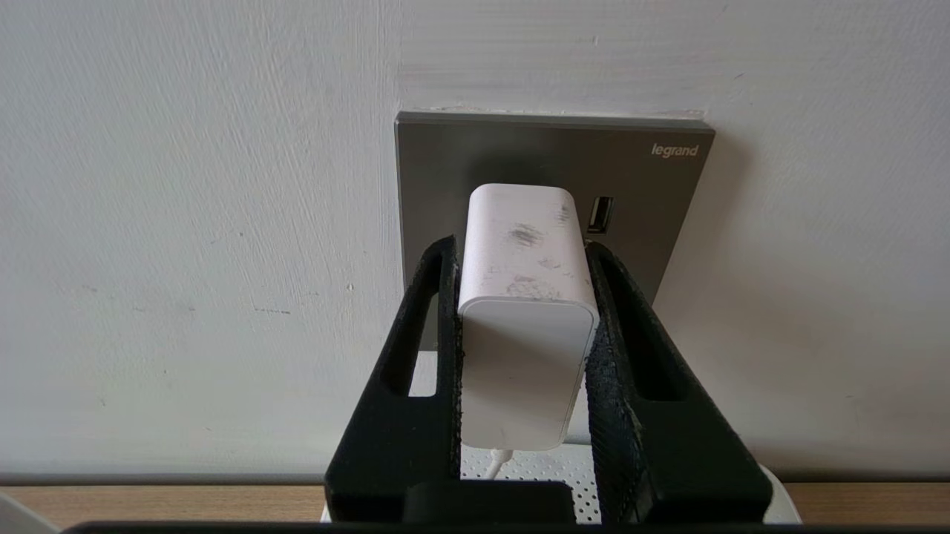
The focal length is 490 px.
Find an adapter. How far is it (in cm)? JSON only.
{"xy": [523, 326], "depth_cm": 10.0}
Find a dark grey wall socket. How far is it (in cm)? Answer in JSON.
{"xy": [653, 193], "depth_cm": 13.8}
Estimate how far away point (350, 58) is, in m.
0.120
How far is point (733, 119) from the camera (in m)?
0.132
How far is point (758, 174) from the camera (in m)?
0.143
